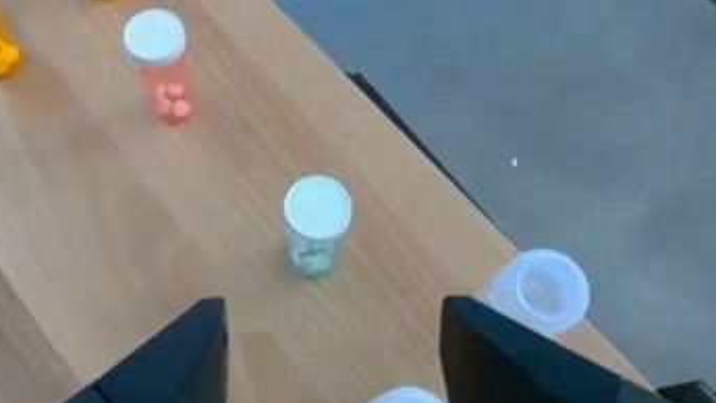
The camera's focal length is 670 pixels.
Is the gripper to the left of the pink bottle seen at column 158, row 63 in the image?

No

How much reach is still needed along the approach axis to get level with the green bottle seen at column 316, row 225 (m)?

0.14 m

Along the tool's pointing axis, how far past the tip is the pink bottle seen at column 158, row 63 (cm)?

20 cm

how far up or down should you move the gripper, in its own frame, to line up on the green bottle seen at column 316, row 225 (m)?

0.04 m down

